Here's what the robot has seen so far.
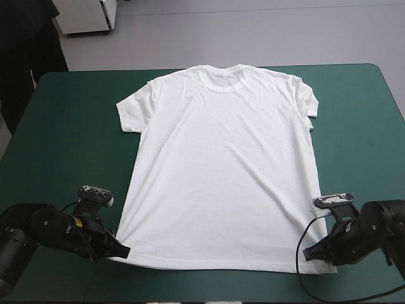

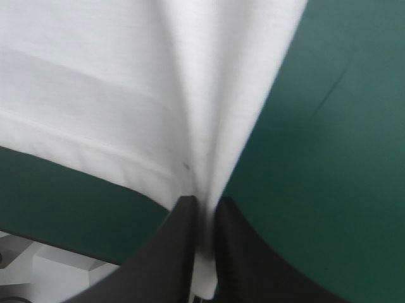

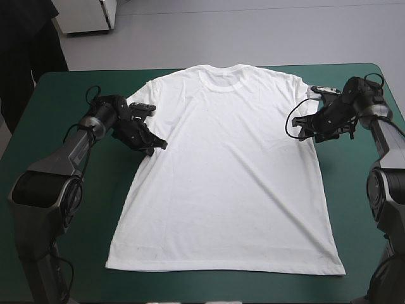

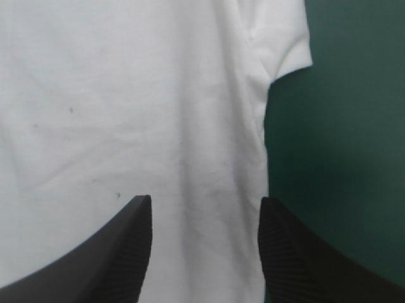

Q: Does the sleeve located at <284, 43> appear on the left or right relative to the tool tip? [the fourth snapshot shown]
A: right
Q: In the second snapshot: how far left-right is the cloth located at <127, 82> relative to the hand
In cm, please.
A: 4.0 to the left
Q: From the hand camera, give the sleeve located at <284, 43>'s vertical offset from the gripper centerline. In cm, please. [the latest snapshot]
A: 6.3 up
